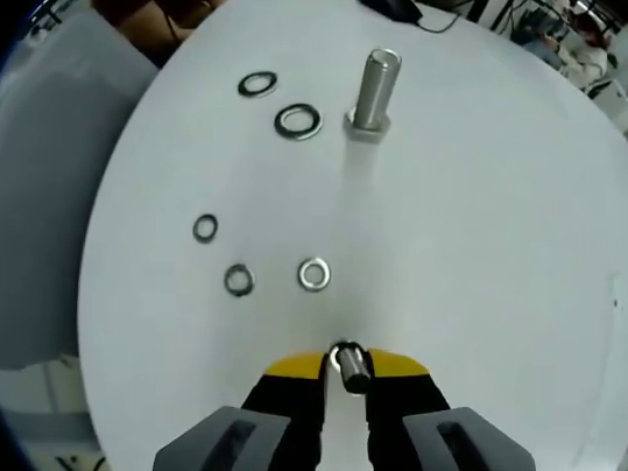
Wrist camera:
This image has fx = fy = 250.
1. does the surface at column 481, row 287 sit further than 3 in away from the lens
Yes
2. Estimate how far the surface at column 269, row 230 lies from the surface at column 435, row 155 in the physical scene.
Somewhere around 130 mm.
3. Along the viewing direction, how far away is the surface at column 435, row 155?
Estimated at 162 mm.
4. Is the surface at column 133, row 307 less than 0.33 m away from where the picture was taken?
Yes
